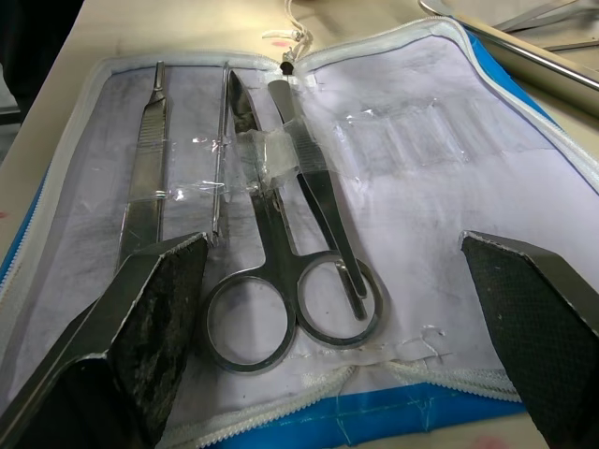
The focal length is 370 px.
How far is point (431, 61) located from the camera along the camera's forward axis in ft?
0.518

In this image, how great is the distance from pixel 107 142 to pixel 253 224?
6.4 centimetres

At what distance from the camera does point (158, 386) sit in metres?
0.066

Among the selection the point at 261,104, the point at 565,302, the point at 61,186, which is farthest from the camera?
the point at 261,104

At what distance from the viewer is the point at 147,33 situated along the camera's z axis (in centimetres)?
20.2

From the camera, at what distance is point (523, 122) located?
0.130 m

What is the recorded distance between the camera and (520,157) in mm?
120

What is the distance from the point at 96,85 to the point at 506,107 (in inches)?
6.28

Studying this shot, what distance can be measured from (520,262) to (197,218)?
0.084m

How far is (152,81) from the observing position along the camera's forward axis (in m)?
0.153

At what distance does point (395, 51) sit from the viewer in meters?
0.164

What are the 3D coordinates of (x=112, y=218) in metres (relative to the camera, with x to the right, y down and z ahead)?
(-0.055, -0.001, 0.108)

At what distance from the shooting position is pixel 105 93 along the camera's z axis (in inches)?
5.73

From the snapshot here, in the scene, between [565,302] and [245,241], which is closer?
[565,302]

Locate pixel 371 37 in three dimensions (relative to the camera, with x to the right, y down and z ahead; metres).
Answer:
(0.032, -0.083, 0.163)

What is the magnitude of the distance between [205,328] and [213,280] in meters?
0.014

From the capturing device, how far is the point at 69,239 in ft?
0.332

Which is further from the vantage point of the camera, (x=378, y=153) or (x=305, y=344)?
(x=378, y=153)

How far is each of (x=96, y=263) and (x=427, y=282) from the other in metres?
0.089

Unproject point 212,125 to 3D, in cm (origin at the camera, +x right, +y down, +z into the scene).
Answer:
(-3.2, -3.6, 13.4)

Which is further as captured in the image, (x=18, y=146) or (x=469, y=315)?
(x=18, y=146)

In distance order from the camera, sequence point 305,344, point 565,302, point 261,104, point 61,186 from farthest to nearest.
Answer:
point 261,104, point 61,186, point 305,344, point 565,302
